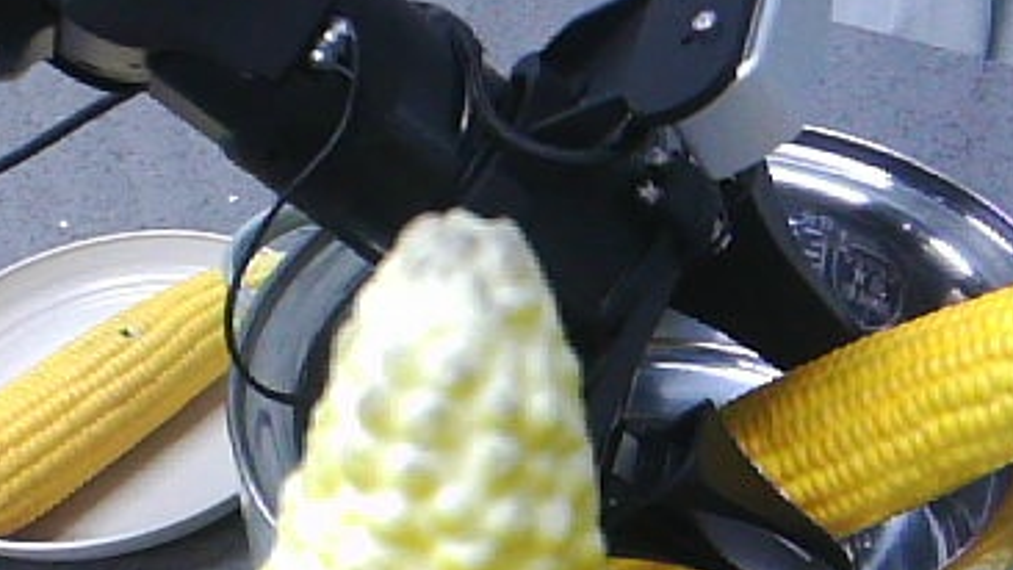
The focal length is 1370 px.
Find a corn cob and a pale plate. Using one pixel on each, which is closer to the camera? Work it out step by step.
Corn cob: at (45, 433), depth ~ 51.4 cm
Pale plate: at (15, 316), depth ~ 62.0 cm
Compare the depths: 51.4 < 62.0
Answer: corn cob
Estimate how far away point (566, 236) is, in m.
0.312
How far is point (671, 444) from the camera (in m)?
0.321
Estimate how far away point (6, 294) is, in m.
0.621
